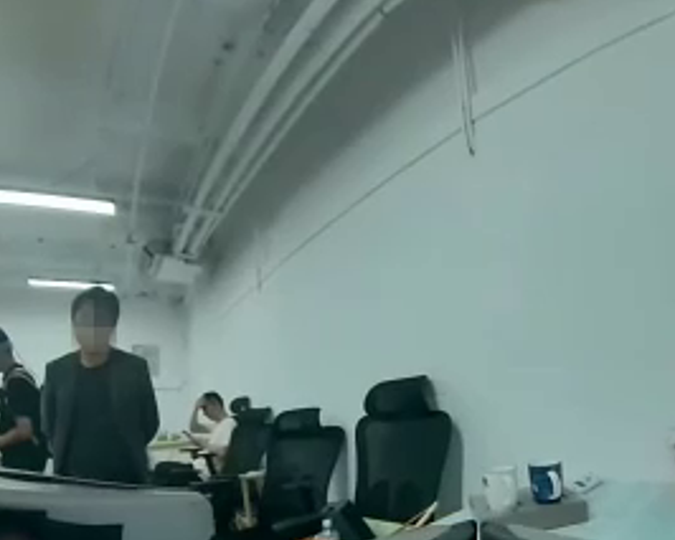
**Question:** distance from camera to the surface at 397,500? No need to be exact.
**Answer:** 130 centimeters

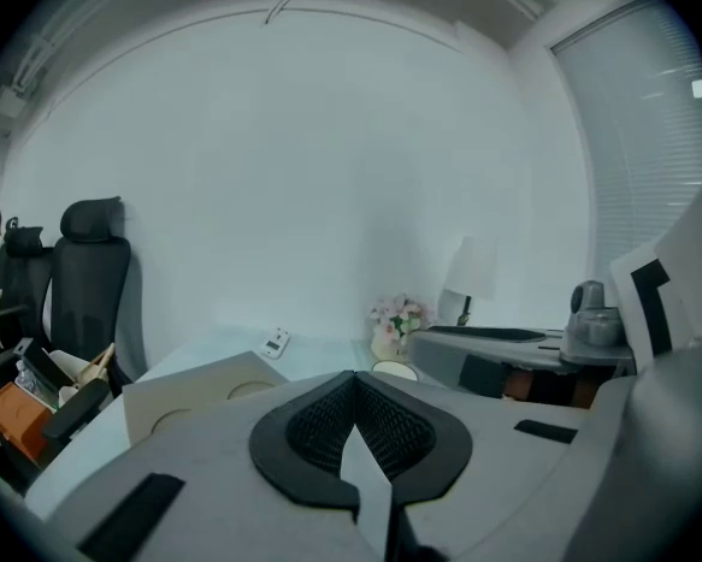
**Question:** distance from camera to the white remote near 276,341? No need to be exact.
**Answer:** 43 centimeters

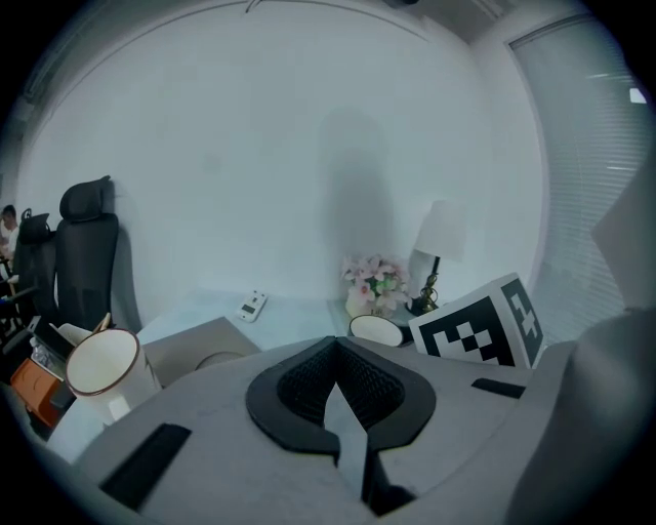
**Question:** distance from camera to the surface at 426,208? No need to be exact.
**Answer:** 48 centimeters

